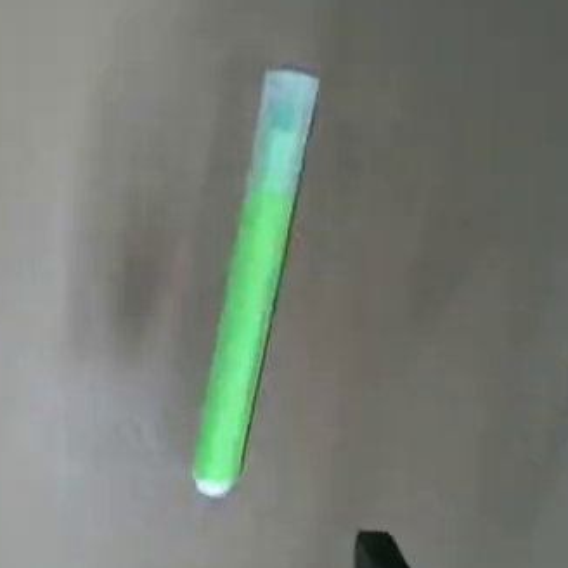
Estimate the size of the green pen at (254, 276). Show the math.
Real size: about 13.3 cm
Opposite edges: (214, 495), (293, 69)
Apparent size = sqrt((293 - 214)^2 + (495 - 69)^2) = 433 px
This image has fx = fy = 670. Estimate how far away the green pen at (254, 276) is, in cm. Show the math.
Distance = focal length * real size / apparent size = 670 * 13.3 / 433 = 20.6 cm
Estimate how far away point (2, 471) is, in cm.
23.8
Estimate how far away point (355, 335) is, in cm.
21.3
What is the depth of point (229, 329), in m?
0.207
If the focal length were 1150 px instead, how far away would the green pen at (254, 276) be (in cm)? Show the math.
Distance = focal length * real size / apparent size = 1150 * 13.3 / 433 = 35.3 cm
